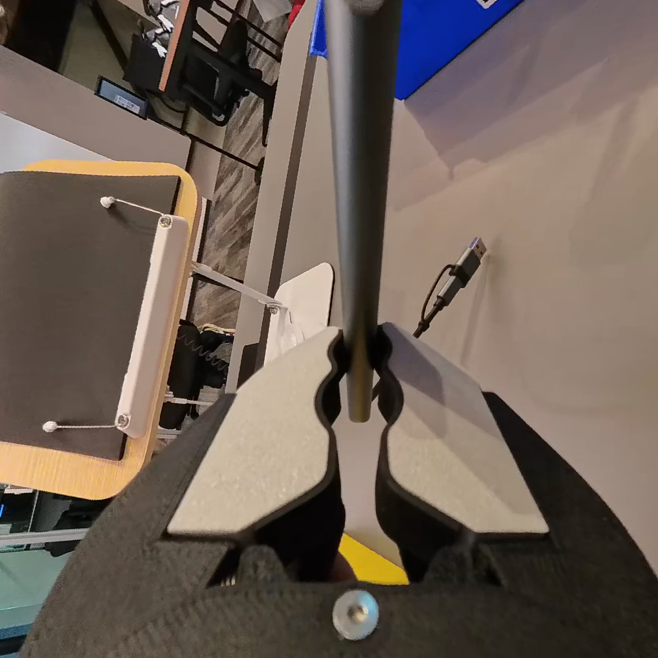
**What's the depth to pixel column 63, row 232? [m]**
0.424 meters.

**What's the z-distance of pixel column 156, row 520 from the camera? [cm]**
6.5 centimeters.

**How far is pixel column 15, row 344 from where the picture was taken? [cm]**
40.6 centimeters.

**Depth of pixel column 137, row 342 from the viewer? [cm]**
35.0 centimeters.

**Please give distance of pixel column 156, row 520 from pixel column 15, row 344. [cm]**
44.6 centimeters.

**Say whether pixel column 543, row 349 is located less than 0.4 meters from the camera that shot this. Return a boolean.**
True

